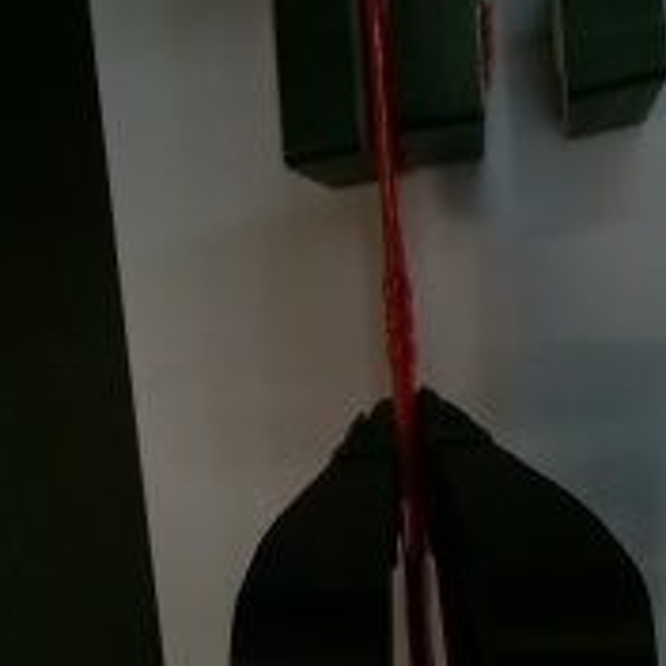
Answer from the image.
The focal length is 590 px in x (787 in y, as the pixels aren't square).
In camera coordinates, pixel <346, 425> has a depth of 20 centimeters.
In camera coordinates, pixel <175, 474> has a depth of 23 centimeters.
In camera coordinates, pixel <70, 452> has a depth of 25 centimeters.
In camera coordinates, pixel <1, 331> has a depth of 26 centimeters.
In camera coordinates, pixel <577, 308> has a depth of 17 centimeters.
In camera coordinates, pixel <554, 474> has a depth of 18 centimeters.
